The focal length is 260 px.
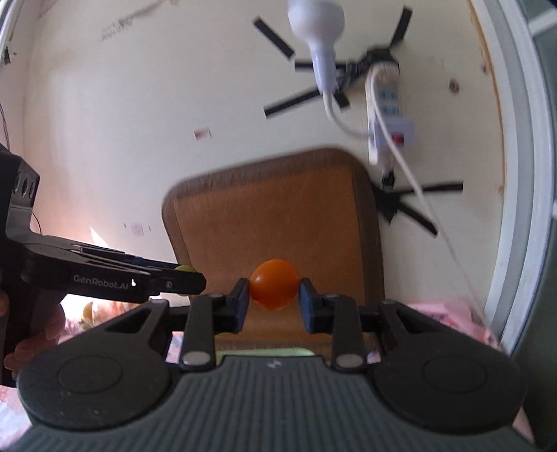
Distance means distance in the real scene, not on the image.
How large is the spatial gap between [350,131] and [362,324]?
31.1 centimetres

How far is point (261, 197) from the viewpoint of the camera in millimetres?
430

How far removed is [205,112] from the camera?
1.423ft

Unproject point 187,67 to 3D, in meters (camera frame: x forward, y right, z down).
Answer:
(0.419, -0.163, -0.299)

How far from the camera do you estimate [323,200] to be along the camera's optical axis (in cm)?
40.7

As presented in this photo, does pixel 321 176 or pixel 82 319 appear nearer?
pixel 321 176

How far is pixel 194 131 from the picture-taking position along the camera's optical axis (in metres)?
0.45

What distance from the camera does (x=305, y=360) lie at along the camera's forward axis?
5.7 cm

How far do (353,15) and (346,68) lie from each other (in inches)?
4.89

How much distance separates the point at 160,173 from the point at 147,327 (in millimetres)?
471

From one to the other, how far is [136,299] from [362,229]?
0.35m

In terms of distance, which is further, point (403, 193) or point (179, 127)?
point (179, 127)

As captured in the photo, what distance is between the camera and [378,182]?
0.40m

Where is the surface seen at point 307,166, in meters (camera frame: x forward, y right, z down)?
(0.402, 0.056, -0.088)

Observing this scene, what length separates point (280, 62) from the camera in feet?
1.27

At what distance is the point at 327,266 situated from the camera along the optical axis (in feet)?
1.40

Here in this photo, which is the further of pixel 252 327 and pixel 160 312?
pixel 252 327

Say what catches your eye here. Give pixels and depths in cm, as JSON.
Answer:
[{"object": "bulb", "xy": [319, 31], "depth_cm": 27.5}, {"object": "orange tomato", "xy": [274, 289], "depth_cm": 13.0}]
